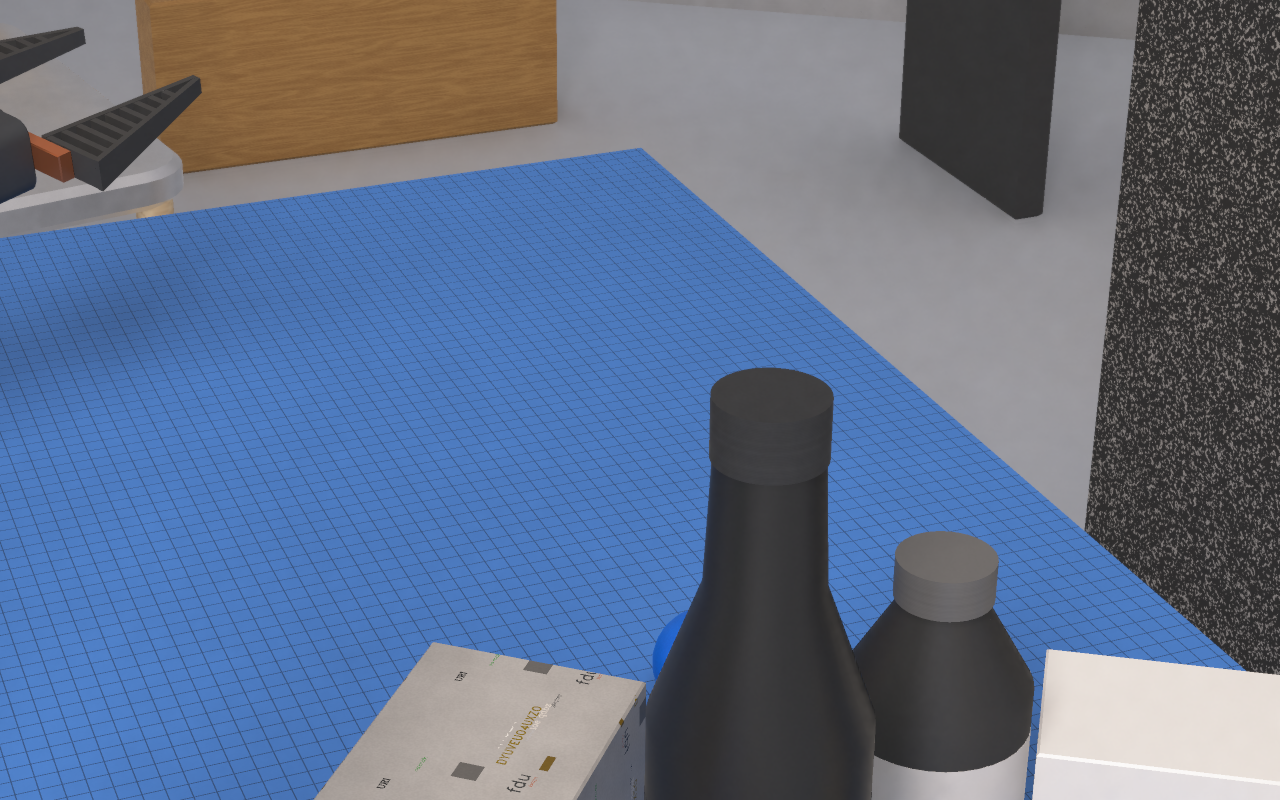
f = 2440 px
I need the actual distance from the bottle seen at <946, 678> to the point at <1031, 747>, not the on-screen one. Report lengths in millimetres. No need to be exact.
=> The point at <1031, 747> lies at a distance from the bottle seen at <946, 678> of about 172 millimetres.
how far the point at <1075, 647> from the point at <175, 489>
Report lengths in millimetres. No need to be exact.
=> Straight-line distance, the point at <1075, 647> to the point at <175, 489>: 379 millimetres.
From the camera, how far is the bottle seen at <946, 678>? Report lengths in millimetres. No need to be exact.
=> Looking through the camera, the bottle seen at <946, 678> is about 702 millimetres away.
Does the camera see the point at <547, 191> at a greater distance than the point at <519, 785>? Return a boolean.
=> True
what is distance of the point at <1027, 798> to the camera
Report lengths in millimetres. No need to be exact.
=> The camera sees the point at <1027, 798> at a depth of 834 millimetres.
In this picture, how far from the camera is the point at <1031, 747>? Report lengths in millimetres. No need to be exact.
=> The camera is separated from the point at <1031, 747> by 861 millimetres.
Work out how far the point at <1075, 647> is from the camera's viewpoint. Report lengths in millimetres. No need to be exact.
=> Looking through the camera, the point at <1075, 647> is about 920 millimetres away.
